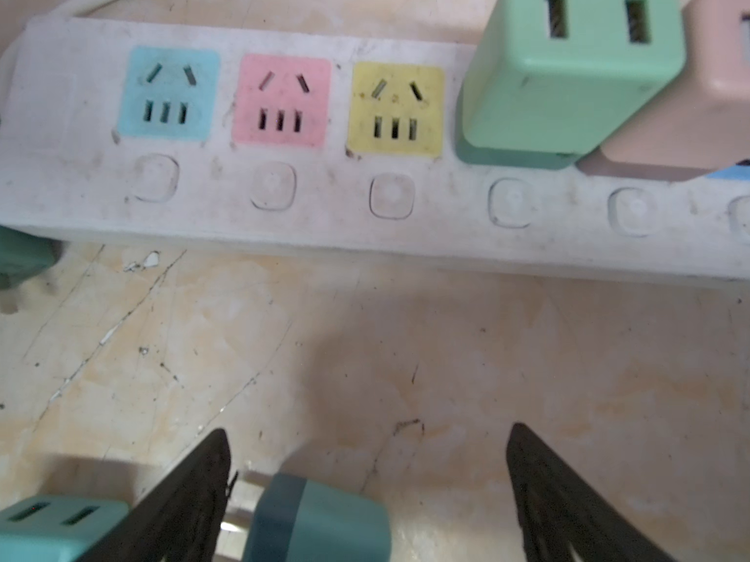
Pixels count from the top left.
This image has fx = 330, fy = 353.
Sliding the blue socket block at (169, 95) over to the white power strip would move it in the image in this vertical direction: down.
In the image, the sideways direction away from the blue socket block at (169, 95) for the gripper is right.
Compared with the white power strip, the teal plug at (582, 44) sits to the right in the photo.
Relative to the teal plug, the blue socket block at (169, 95) in camera depth is farther.
Vertical direction of the teal plug from the white power strip in the frame: up
Pushing the white power strip to the teal plug moves it, in depth from the camera, closer
